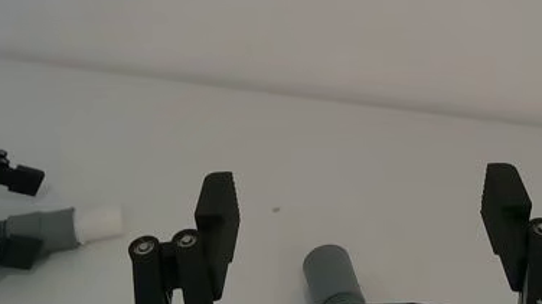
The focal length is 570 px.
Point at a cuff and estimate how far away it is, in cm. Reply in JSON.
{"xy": [335, 277], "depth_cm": 29.0}
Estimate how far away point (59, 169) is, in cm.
39.9
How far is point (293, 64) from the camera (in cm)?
48.7
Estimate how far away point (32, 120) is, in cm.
44.5
